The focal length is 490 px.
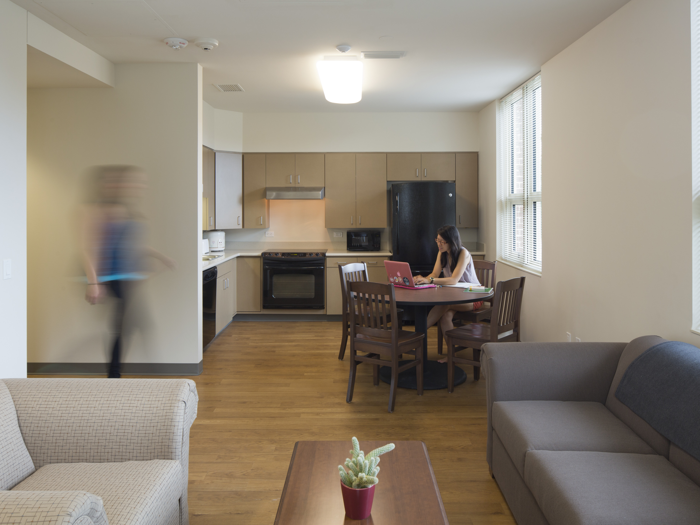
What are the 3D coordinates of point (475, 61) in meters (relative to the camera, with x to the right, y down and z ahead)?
(1.06, -1.69, 4.13)

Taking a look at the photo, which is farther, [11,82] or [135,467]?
[11,82]

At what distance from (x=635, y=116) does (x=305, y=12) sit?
6.88 feet

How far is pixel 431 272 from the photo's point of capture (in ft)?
19.1

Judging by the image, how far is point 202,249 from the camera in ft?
15.6

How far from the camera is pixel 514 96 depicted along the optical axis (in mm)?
5140

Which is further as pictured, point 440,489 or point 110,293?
point 110,293

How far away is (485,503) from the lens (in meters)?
2.29

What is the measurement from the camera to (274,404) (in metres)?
3.53

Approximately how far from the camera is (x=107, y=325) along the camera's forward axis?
4.16 metres

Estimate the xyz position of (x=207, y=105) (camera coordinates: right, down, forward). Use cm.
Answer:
(-168, -186, 583)

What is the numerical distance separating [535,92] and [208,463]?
4213 millimetres

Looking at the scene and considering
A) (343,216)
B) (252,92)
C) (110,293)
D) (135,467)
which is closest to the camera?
(135,467)

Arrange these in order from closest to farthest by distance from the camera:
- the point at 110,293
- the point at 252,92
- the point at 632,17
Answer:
1. the point at 632,17
2. the point at 110,293
3. the point at 252,92

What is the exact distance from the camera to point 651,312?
2777 mm

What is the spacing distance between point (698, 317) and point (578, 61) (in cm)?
210

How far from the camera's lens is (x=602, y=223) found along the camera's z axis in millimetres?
3308

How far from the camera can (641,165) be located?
286 centimetres

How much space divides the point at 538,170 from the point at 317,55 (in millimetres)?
2277

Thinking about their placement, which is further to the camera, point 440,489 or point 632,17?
point 632,17

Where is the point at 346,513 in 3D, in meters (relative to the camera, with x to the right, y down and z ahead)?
(-0.01, 0.77, 1.50)

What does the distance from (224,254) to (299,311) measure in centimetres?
120

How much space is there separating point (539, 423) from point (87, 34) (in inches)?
148
